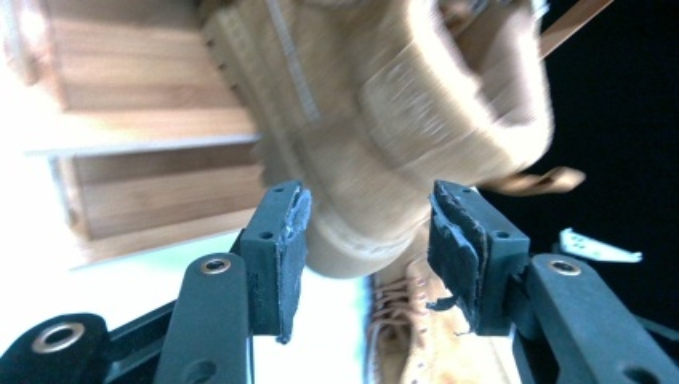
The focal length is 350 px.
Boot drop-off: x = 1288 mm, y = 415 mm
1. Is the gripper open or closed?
The gripper is open, with a gap between its fingers.
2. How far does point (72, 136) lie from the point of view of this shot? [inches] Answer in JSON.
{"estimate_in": 6.4}
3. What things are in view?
Two tan boots, a wooden shelf-like structure, a pale surface, a small whitish piece at the right and the dark gripper fingers are in view.
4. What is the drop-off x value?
1288 mm
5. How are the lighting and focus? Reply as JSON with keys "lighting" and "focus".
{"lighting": "overexposed on the left, very dark on the right", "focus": "gripper fairly sharp, background blurry"}
